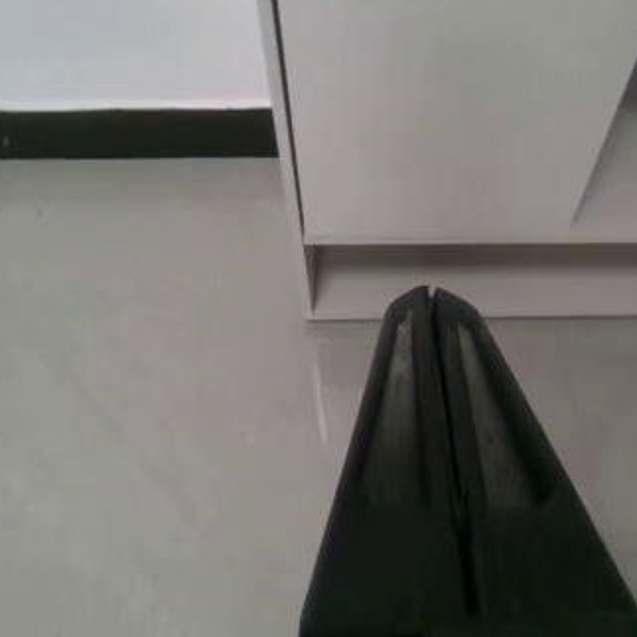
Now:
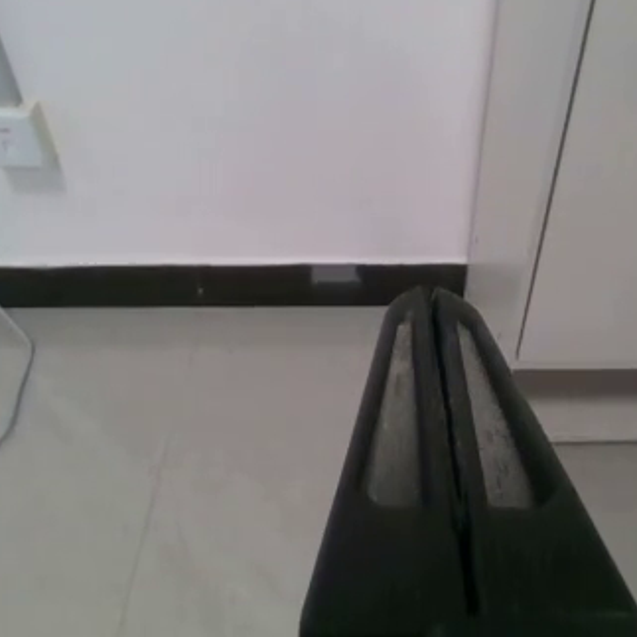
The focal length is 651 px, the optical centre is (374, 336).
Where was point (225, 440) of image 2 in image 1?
[17, 317]
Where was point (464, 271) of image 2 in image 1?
hidden
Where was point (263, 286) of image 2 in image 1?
[73, 137]
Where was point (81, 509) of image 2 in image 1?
out of view
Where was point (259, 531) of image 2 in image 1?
[41, 416]
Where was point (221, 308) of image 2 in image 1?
[32, 162]
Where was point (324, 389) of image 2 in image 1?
[135, 258]
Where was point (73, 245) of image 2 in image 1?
out of view
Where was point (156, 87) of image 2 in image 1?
out of view
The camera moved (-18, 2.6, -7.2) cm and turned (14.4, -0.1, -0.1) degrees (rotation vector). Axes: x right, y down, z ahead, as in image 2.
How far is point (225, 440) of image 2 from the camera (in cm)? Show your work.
In image 1: (17, 317)
Lens distortion: small
Corrected for the turn = (17, 317) rotated by (-14.4, 0.1, 0.1) degrees = (10, 482)
Shift in x = 10 − 225 = -215 px
Pixels from centre = 10 − 374 = -364 px
Depth = (focal length × move right − pixels from centre × move ahead) / shift = (651 × (-18) − (-364) × (-7.2)) / (-215) = (-11718 − 2620.8) / (-215) = -14338.8 / (-215) = 66.7 cm
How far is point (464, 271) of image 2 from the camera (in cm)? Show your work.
In image 1: hidden, so can't triangulate
Depth by eye ≈ 78.3 cm
